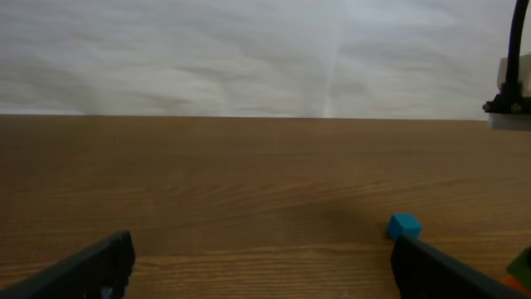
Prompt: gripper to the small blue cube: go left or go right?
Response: right

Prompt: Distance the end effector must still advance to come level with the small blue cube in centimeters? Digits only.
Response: 19.0

